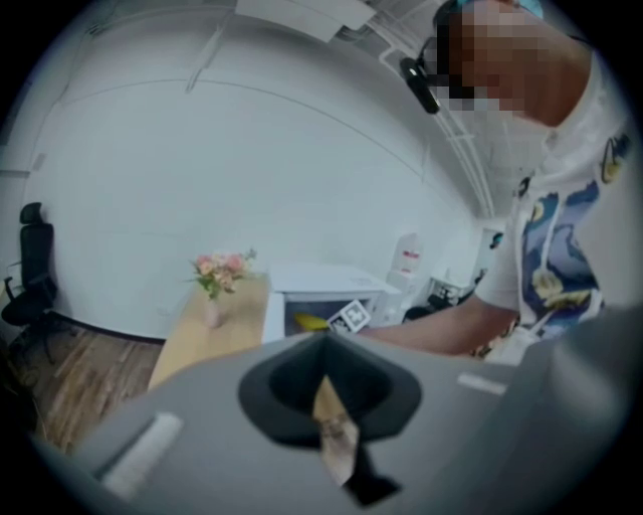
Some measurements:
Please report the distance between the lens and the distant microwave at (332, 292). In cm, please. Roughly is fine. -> 40 cm
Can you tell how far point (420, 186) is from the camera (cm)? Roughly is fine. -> 176 cm
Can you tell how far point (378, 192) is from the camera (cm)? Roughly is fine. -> 143 cm
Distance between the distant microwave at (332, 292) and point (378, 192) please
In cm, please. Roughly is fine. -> 139 cm
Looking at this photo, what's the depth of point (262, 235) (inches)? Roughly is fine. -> 41 in
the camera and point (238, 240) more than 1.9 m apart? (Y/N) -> N
